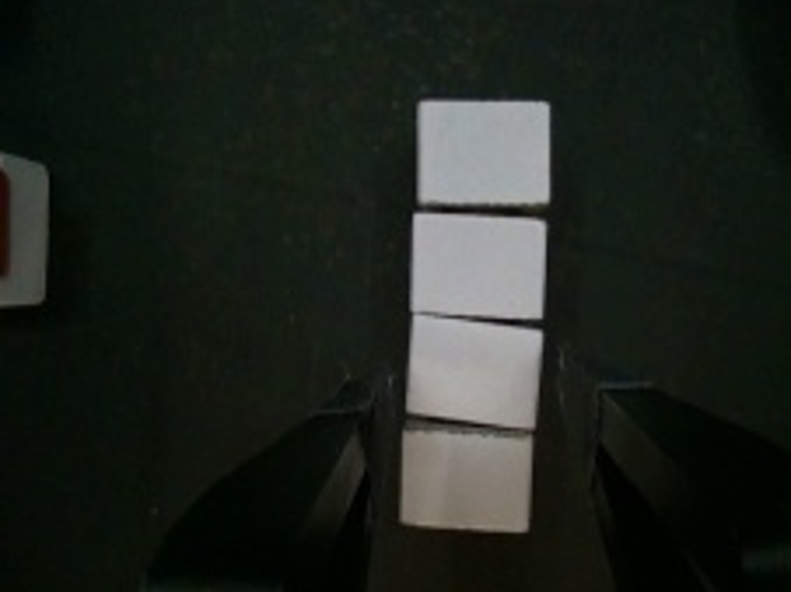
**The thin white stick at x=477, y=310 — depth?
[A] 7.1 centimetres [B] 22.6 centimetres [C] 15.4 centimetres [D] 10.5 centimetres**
C

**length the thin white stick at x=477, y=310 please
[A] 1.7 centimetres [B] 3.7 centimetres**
B

